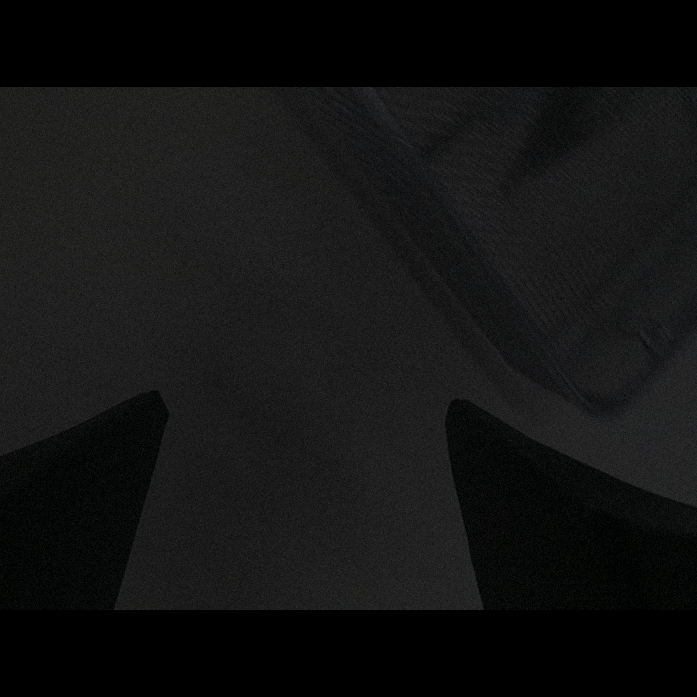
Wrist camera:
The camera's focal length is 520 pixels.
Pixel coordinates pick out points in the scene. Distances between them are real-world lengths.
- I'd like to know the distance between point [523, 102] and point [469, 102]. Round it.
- Around 0.04 m, point to point.
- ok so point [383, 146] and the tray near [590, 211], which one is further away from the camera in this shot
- It's the tray near [590, 211].
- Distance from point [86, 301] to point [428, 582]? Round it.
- roughly 0.27 m
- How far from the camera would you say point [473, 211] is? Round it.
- About 0.32 m.
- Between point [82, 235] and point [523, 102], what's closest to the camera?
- That would be point [82, 235].
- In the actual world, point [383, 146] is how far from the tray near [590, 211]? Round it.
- About 0.17 m, straight-line.
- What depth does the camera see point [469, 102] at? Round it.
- 0.31 m or so.
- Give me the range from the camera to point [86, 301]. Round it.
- Estimated at 0.25 m.
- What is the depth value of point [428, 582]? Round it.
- Approximately 0.35 m.
